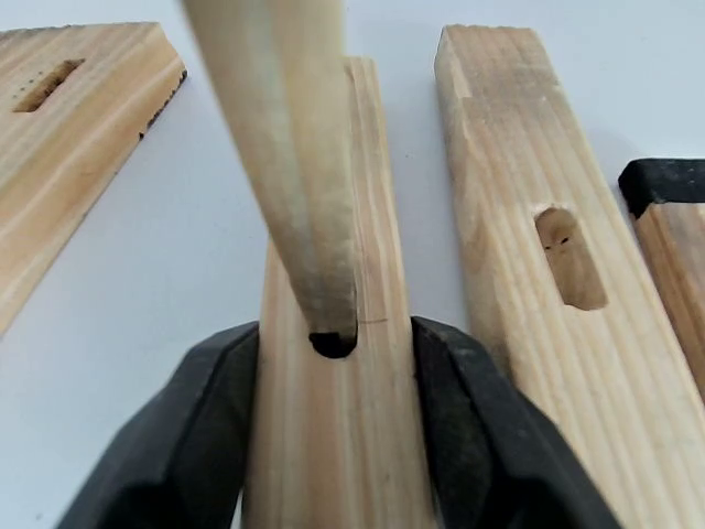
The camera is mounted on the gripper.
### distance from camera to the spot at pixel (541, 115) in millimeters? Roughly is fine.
128

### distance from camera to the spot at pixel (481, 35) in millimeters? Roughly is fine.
152

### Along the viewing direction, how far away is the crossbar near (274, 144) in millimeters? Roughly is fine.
44

